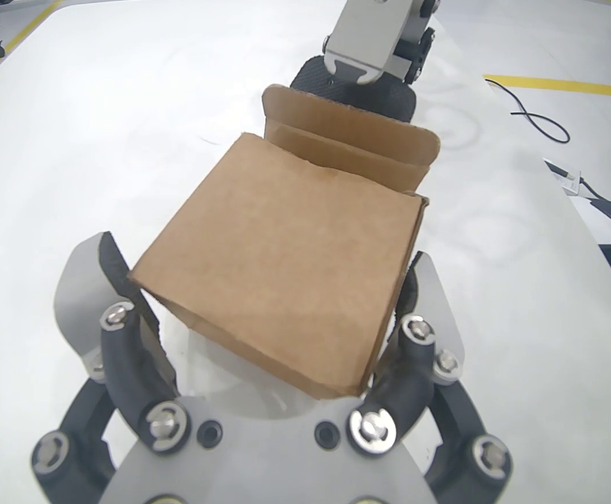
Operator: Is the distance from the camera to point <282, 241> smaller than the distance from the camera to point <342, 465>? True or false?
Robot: False.
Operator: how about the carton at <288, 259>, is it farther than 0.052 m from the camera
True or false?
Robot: True.
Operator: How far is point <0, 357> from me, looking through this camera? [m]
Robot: 0.131 m.
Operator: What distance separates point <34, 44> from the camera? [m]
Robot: 0.294 m.
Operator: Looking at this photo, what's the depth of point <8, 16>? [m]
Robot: 1.695 m.
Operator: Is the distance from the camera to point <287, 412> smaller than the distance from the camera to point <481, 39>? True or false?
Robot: True.
